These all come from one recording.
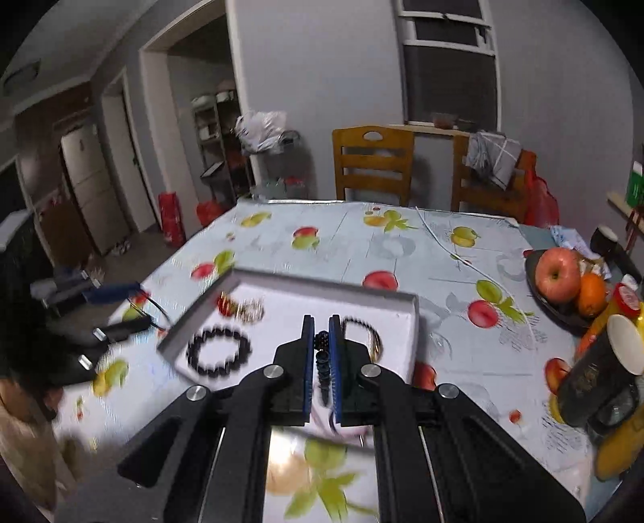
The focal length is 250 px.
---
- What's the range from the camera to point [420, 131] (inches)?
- 40.3 inches
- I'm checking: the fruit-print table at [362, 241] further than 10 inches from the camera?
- yes
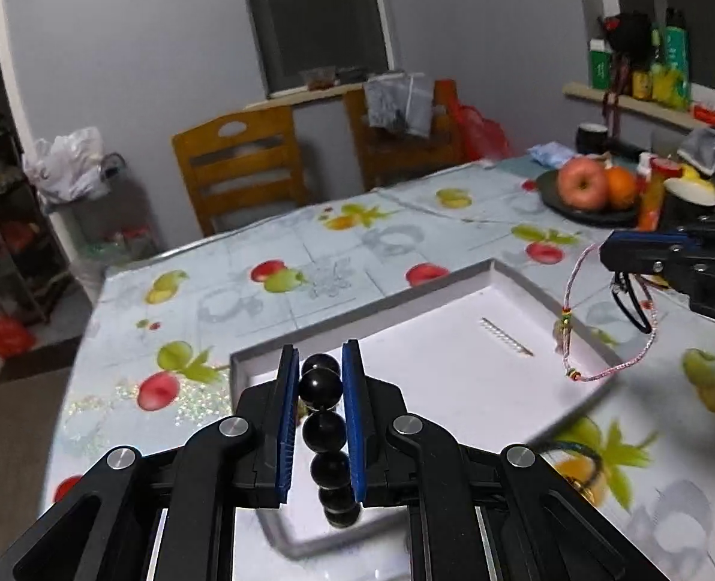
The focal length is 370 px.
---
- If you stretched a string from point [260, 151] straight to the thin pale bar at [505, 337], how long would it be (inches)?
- 41.1 inches
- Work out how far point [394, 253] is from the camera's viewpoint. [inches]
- 19.6 inches
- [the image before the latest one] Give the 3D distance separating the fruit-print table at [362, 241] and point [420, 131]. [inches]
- 36.0 inches
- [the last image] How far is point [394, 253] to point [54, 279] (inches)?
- 98.4 inches
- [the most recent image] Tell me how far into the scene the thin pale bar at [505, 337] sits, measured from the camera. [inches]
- 13.4 inches
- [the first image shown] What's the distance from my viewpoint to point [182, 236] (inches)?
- 86.3 inches
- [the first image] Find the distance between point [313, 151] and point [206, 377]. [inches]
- 52.1 inches
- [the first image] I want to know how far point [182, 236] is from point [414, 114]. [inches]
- 88.3 inches
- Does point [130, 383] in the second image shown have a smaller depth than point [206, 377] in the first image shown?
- no
